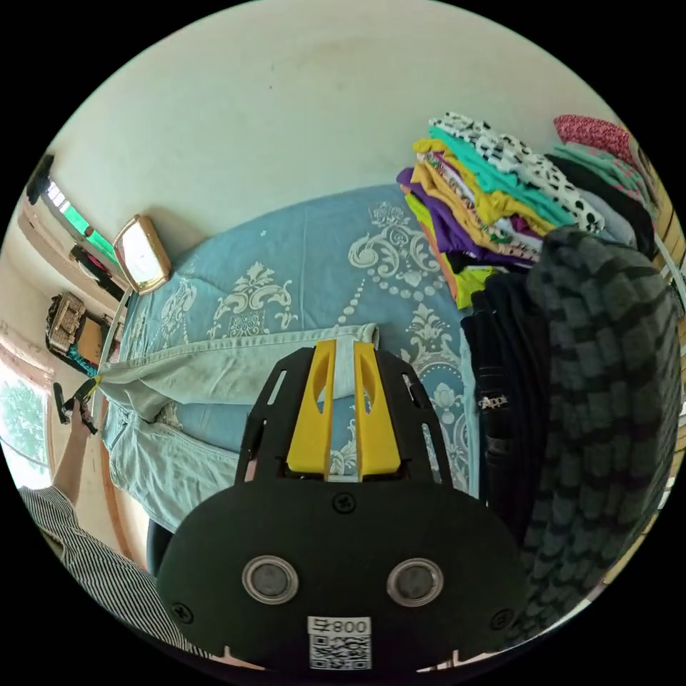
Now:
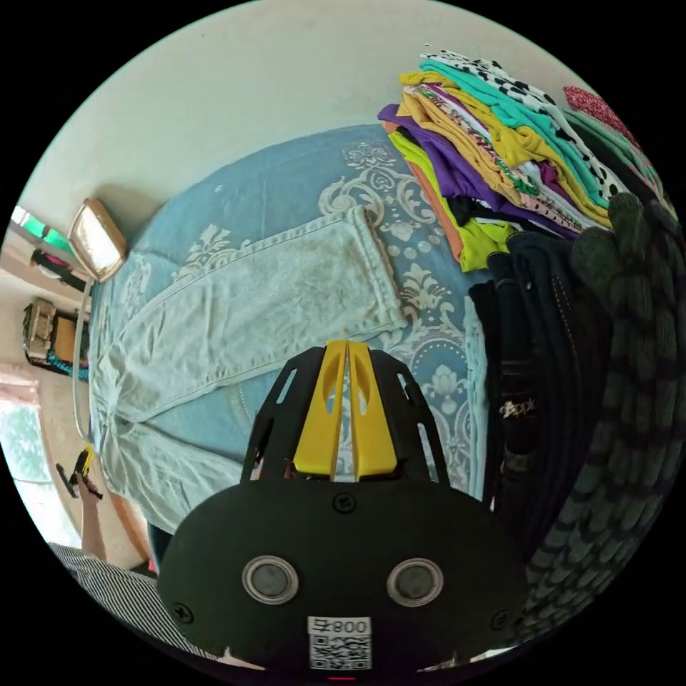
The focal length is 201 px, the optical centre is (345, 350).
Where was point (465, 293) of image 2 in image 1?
[459, 325]
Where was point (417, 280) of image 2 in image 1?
[423, 317]
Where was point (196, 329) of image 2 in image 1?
[237, 349]
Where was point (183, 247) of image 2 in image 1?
[230, 278]
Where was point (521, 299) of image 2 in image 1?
[490, 323]
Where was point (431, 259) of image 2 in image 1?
[434, 300]
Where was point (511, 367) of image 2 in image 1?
[485, 371]
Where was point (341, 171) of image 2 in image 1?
[367, 227]
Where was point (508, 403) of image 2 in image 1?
[485, 398]
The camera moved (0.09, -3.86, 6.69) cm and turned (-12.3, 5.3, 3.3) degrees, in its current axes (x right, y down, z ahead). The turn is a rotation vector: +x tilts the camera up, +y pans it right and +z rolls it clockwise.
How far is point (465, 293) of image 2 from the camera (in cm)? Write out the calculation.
Same point in image 1: (459, 325)
Lens distortion: too large to triangulate
Estimated depth ≈ 23.9 cm
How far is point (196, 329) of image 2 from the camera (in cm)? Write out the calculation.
Same point in image 1: (237, 349)
Lens distortion: too large to triangulate
Estimated depth ≈ 31.2 cm
